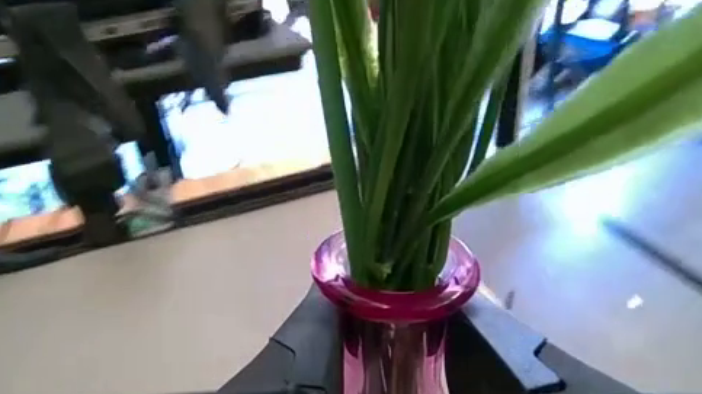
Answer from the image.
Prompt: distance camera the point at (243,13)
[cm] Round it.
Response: Roughly 31 centimetres

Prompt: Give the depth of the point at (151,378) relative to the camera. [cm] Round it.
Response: Roughly 46 centimetres

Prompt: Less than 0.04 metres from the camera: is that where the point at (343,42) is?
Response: No

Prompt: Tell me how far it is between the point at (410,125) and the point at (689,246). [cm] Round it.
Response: Roughly 65 centimetres

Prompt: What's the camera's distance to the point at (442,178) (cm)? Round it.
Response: Roughly 8 centimetres

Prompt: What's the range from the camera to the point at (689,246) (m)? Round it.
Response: Roughly 0.58 metres

